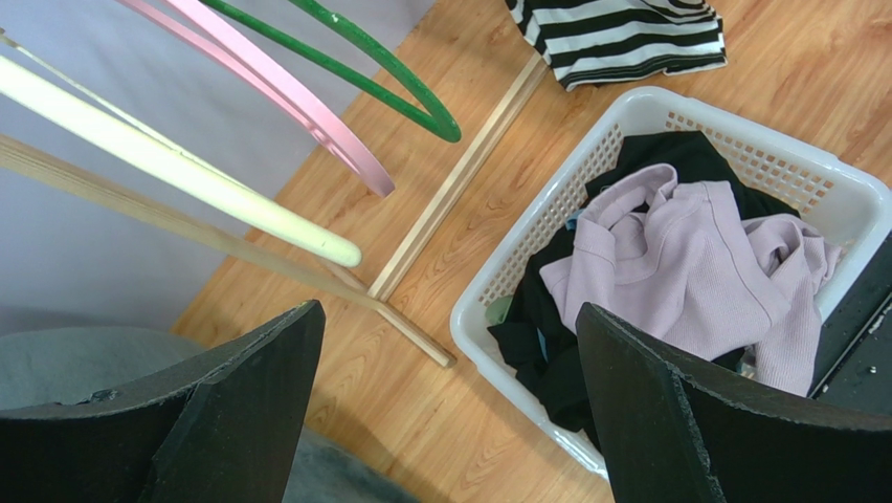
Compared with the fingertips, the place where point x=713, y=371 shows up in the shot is lower.
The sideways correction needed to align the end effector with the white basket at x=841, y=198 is 347 mm right.
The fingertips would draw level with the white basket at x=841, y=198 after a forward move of 217 mm.
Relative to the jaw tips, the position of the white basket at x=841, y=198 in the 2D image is higher.
